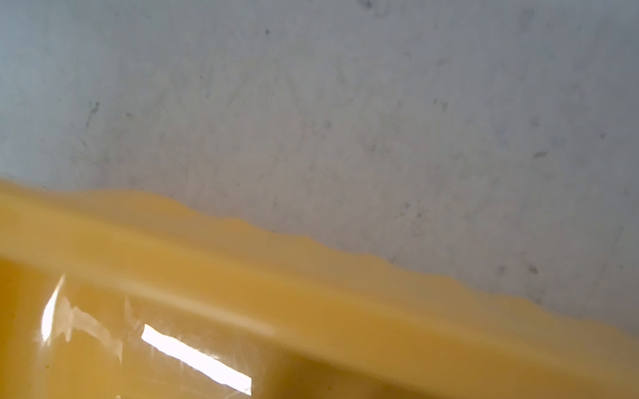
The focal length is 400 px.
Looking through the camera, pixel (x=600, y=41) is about 8.8 centimeters away.
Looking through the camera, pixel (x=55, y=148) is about 10.2 centimeters away.
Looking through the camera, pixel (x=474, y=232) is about 9.4 centimeters away.
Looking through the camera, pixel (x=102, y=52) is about 9.8 centimeters away.
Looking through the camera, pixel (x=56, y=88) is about 10.0 centimeters away.
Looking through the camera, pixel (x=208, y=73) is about 9.6 centimeters away.
